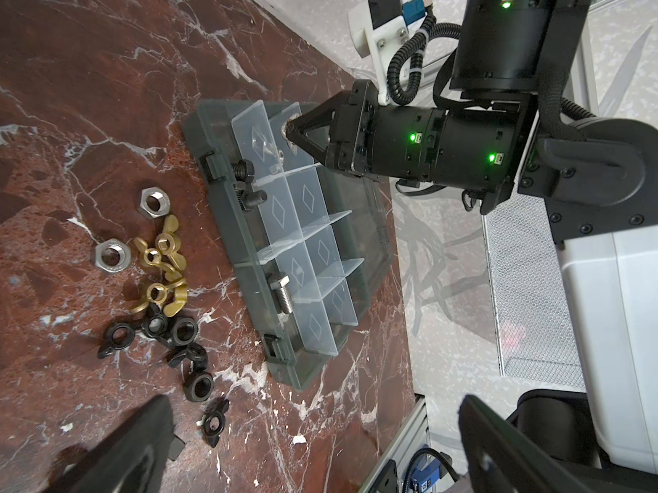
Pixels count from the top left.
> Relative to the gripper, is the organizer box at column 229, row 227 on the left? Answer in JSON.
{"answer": true}
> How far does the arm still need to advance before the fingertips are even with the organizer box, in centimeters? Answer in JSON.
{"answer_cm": 21.1}
